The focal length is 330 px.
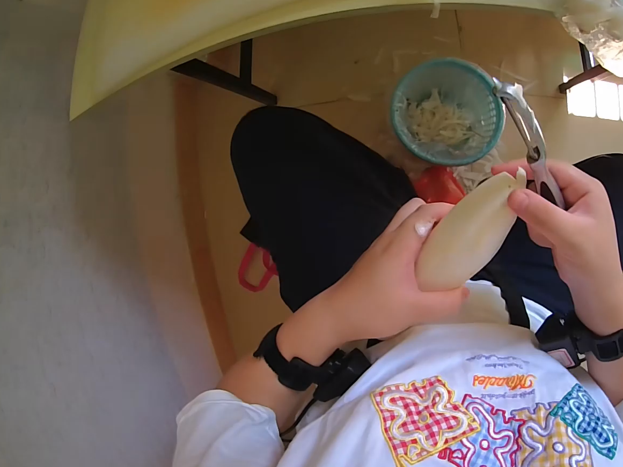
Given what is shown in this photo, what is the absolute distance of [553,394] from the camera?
0.588 feet

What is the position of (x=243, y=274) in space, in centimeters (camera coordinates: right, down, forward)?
(-24.8, 14.2, 116.6)

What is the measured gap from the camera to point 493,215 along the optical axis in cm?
19.0

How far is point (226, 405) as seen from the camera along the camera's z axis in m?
0.265

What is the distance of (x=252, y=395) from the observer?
0.946 ft

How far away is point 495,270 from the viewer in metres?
0.367

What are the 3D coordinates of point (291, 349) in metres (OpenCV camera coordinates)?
(-0.020, 0.101, 0.278)

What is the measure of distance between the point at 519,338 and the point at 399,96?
0.599m

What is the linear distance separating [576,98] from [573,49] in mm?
212

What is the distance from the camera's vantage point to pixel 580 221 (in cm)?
16.3

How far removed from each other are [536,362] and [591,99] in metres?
1.025

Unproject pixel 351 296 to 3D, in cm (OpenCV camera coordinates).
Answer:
(3.0, 4.9, 25.2)

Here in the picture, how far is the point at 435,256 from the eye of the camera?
0.231 meters

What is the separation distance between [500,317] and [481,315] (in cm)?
2.1

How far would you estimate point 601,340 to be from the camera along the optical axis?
0.622ft

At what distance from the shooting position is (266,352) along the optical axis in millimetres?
291

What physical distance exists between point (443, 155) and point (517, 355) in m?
0.558
